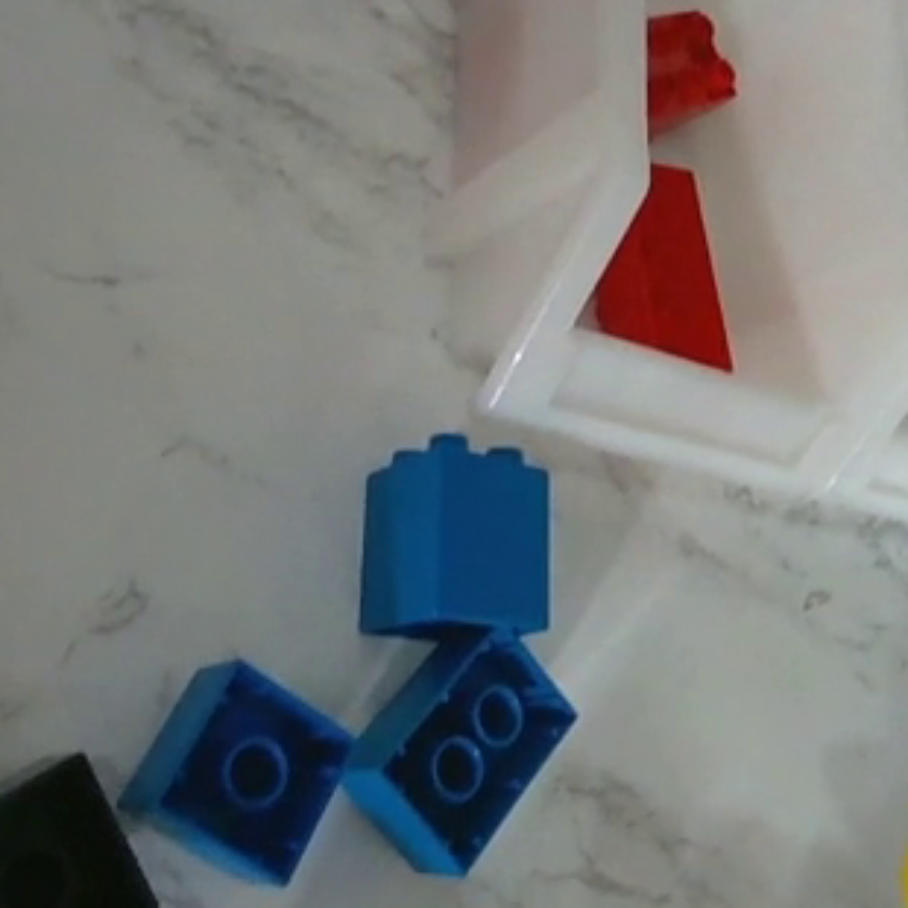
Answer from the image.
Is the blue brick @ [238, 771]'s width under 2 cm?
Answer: No
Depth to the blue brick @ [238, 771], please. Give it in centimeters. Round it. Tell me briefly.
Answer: Approximately 22 cm.
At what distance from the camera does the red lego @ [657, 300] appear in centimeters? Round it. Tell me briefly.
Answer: Close to 32 cm.
